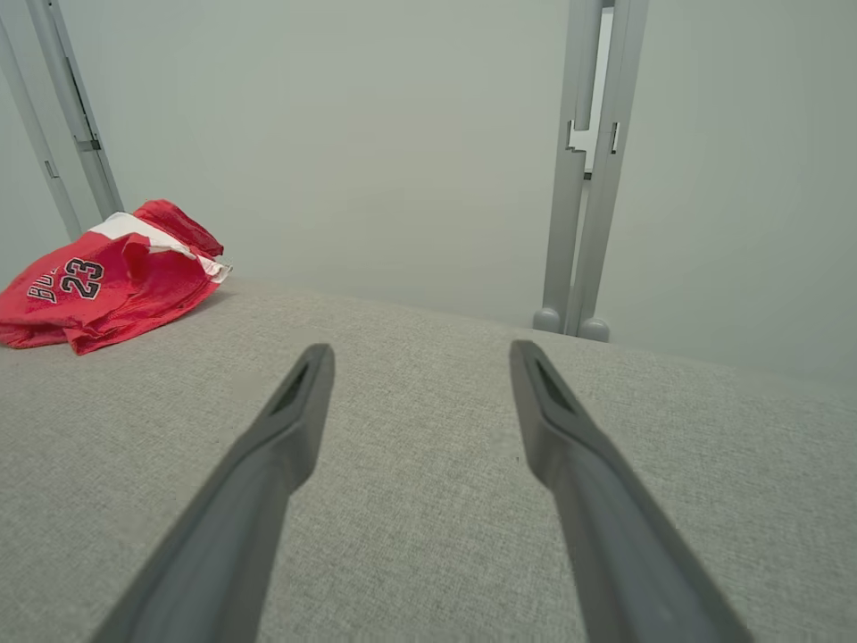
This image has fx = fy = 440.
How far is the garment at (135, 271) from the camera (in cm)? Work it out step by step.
Actual size ≈ 22.3 cm
Endpoints: (12, 346), (204, 230)
Size in the image = √((204 − 12)² + (346 − 230)²) = 224 px
Distance = focal length × actual size / size in the image = 440 × 22.3 / 224 = 43.8 cm
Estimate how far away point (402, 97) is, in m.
0.634
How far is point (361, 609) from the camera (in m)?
0.171
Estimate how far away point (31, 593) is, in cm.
18.6
